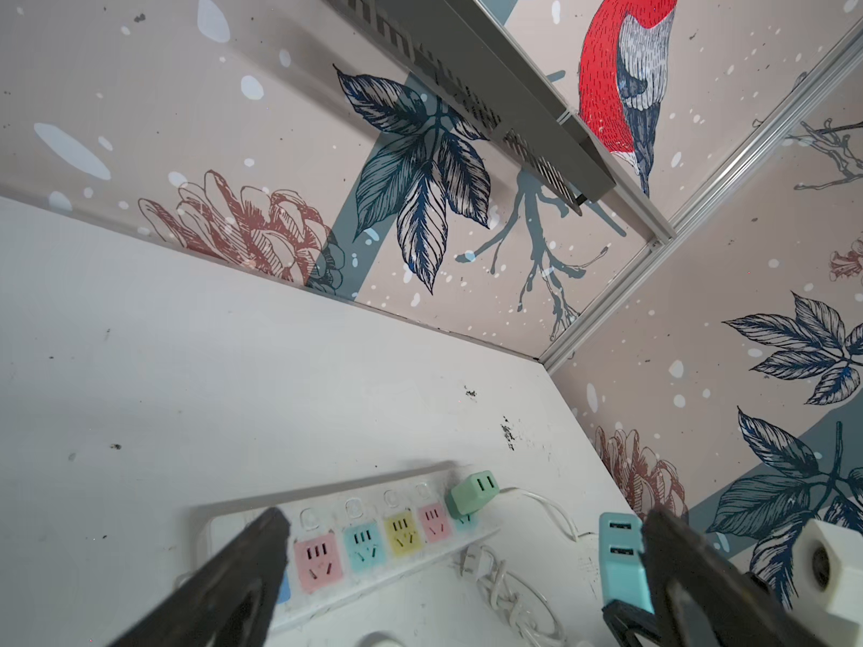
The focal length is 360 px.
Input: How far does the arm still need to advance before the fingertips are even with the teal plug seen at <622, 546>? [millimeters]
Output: 71 mm
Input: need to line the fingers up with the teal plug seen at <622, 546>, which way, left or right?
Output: Right
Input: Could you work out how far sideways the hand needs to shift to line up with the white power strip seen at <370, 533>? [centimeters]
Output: Left by 8.1 cm
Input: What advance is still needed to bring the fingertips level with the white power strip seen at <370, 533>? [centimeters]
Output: 15.0 cm
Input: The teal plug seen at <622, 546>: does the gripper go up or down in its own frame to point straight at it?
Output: Down
